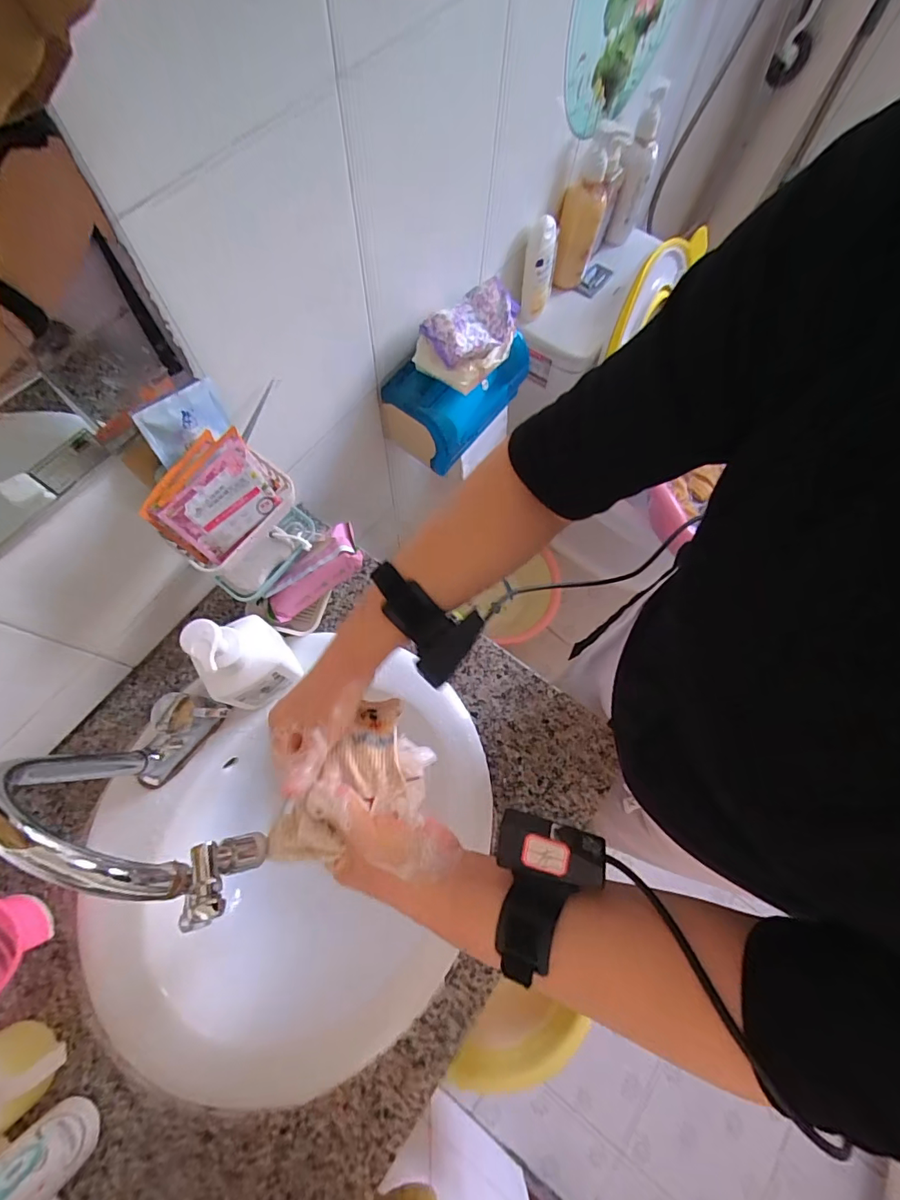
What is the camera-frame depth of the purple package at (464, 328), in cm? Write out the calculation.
Opposite edges: (415, 368), (515, 306)
True size parallel to the image plane ≈ 16.6 cm
Size in the image = √((515 − 415)² + (368 − 306)²) = 118 px
Focal length ≈ 480 px
Distance from the camera = focal length × true size ÷ size in the image = 480 × 16.6 ÷ 118 = 67.5 cm
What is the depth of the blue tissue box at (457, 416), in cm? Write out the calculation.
Opposite edges: (518, 332), (409, 455)
True size parallel to the image plane ≈ 26.3 cm
Size in the image = √((518 − 409)² + (455 − 332)²) = 164 px
Distance from the camera = focal length × true size ÷ size in the image = 480 × 26.3 ÷ 164 = 77.0 cm
